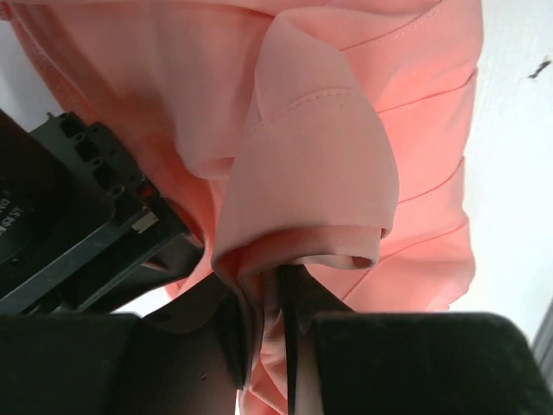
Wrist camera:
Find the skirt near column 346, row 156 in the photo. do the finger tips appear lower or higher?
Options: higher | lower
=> lower
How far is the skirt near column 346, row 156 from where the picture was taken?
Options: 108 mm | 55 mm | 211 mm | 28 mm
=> 108 mm
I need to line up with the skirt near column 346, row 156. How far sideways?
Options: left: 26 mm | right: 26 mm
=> right: 26 mm
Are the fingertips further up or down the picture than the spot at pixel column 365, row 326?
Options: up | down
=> up
